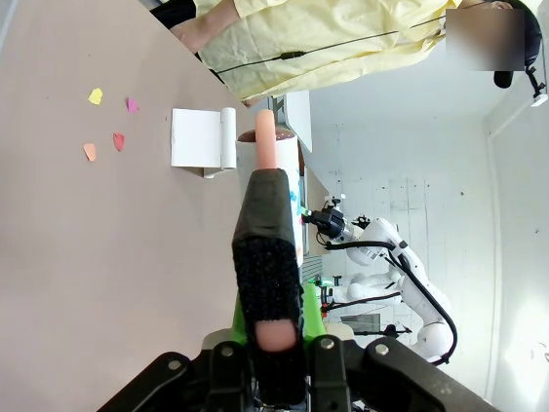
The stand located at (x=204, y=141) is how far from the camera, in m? approx. 0.595 m
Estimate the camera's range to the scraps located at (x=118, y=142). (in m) approx. 0.444 m
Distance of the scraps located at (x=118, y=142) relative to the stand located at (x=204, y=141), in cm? approx. 17.8 cm
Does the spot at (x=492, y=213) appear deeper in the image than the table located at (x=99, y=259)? yes
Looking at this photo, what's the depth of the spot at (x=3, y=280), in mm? approx. 259 mm
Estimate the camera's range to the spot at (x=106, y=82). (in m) approx. 0.417 m
